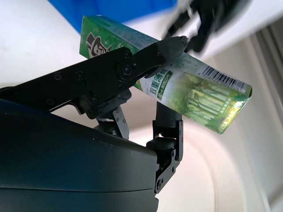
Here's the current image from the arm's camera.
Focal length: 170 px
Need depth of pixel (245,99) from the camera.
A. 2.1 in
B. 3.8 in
B. 3.8 in
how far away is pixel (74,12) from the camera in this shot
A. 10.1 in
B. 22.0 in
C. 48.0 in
A. 10.1 in
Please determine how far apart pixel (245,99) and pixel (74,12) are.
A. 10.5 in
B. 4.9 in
A. 10.5 in
